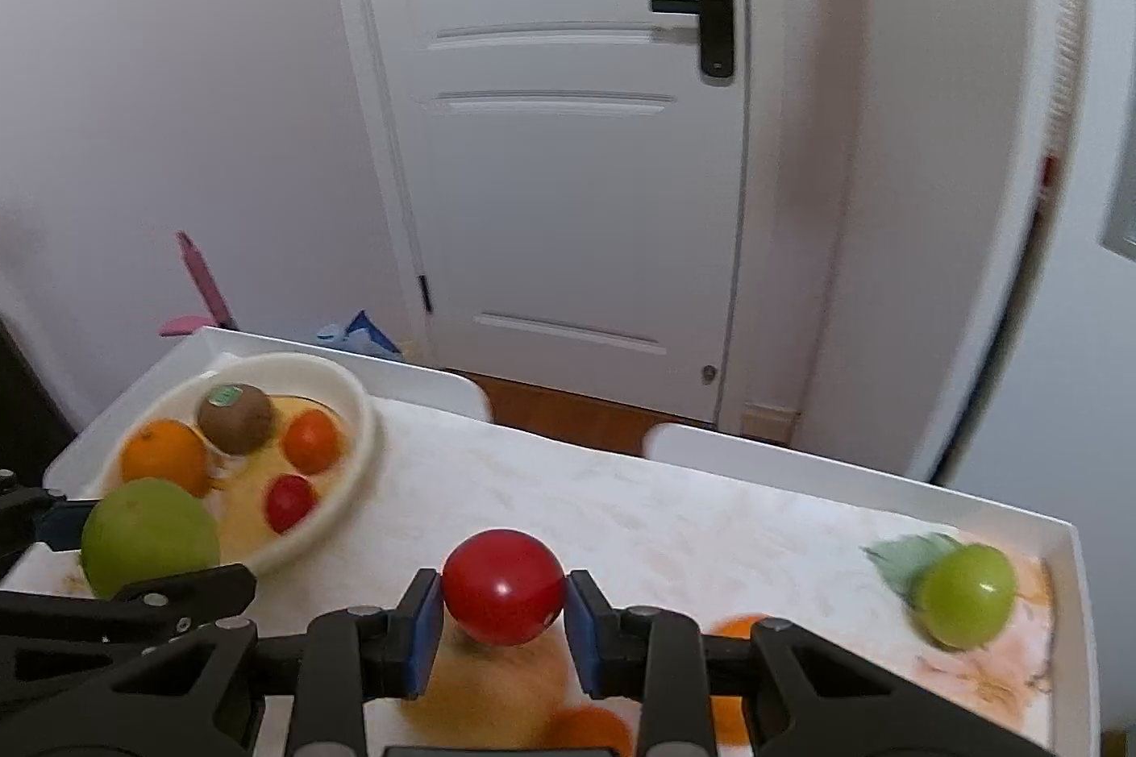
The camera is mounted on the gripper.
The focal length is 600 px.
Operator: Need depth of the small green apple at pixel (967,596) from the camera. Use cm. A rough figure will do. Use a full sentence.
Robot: In camera coordinates, the small green apple at pixel (967,596) has a depth of 21 cm.
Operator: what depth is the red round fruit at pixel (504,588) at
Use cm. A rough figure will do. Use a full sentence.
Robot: From the viewpoint of this photo, the red round fruit at pixel (504,588) is 13 cm away.
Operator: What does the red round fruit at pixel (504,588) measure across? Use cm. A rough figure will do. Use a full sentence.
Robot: To grasp the red round fruit at pixel (504,588), the gripper must open about 3 cm.
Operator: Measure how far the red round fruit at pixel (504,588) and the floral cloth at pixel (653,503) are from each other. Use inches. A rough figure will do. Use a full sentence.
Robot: Measured point to point, the red round fruit at pixel (504,588) and the floral cloth at pixel (653,503) are 8 in apart.
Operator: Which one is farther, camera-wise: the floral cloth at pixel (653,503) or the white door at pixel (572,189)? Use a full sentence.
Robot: Measured from the camera, the farther of the floral cloth at pixel (653,503) and the white door at pixel (572,189) is the white door.
